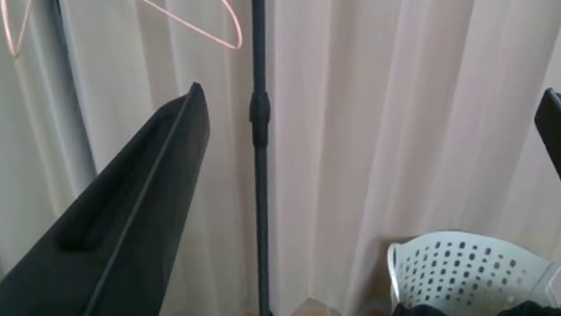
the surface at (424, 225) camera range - 1169 mm
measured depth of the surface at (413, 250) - 1190 mm
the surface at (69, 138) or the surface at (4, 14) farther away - The surface at (69, 138)
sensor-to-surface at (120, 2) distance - 856 mm
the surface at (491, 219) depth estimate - 1156 mm
